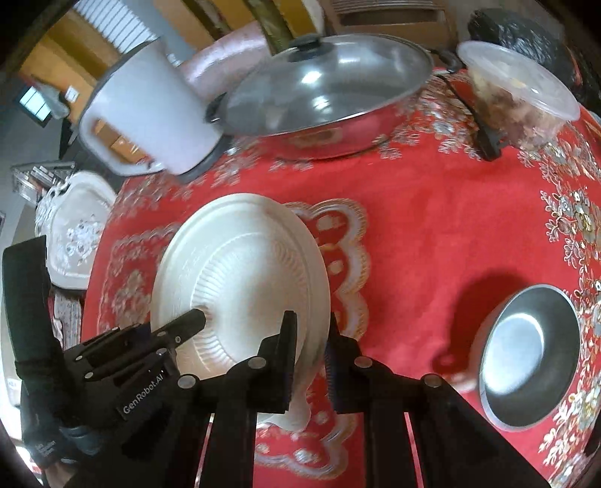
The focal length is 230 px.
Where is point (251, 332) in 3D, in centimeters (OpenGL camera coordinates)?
(-4.1, -5.5, -16.3)

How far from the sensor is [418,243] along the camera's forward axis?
18.6 cm

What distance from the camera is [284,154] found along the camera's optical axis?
0.784ft

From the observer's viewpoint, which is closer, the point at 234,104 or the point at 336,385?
the point at 336,385

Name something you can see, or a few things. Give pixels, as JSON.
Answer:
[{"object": "clear lidded food tub", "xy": [518, 94]}, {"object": "small steel bowl", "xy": [525, 357]}]

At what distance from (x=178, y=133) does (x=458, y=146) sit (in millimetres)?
376

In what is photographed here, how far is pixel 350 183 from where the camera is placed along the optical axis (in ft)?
0.757

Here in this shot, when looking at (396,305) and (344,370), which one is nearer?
(344,370)

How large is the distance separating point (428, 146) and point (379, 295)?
177mm

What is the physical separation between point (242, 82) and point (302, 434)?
1.479 ft

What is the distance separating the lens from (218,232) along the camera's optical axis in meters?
0.169

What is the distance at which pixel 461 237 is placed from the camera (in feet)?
0.565

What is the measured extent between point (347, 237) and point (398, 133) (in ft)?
0.487

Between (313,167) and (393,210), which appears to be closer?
(393,210)

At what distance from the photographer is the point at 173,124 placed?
0.256m

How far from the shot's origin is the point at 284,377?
0.075m

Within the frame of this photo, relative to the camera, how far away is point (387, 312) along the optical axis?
0.178 meters

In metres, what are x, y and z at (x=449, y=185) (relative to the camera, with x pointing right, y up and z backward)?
(0.142, 0.073, -0.190)
